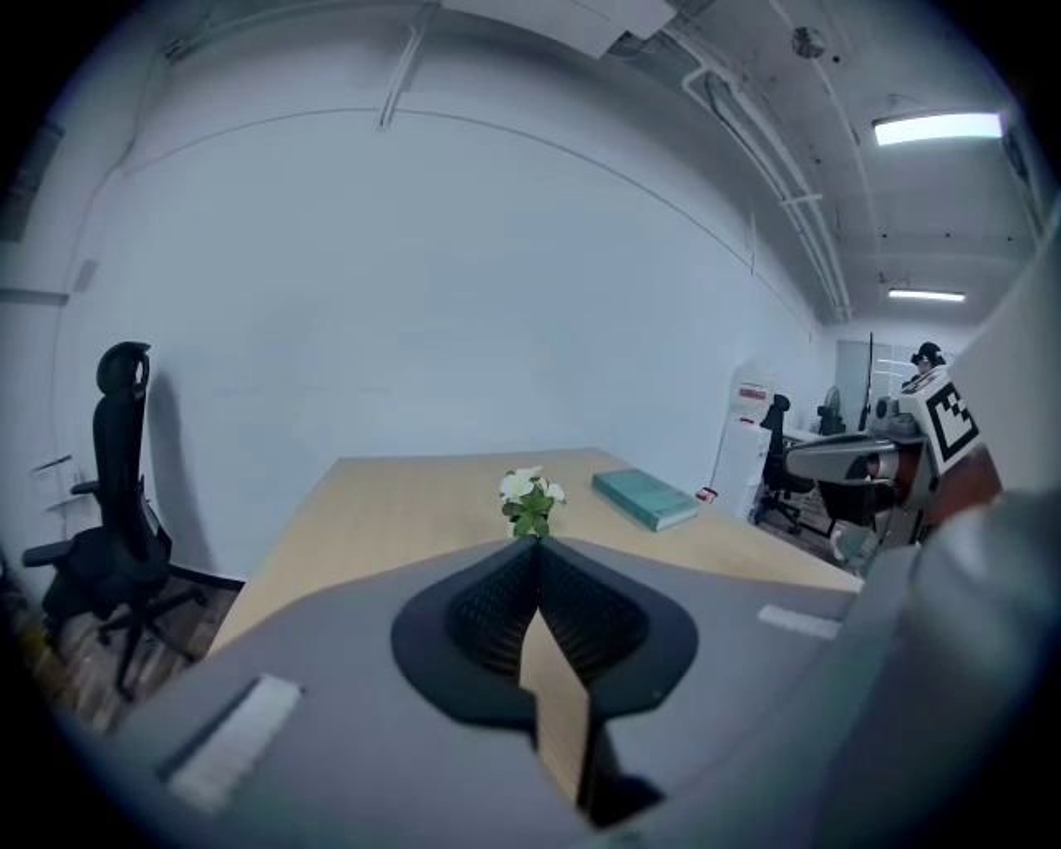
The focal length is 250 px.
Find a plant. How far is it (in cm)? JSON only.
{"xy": [528, 496], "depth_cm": 36.9}
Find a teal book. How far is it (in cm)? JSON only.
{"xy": [657, 504], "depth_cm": 52.0}
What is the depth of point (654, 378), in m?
1.173
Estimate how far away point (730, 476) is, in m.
1.536
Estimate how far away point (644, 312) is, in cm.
106.8
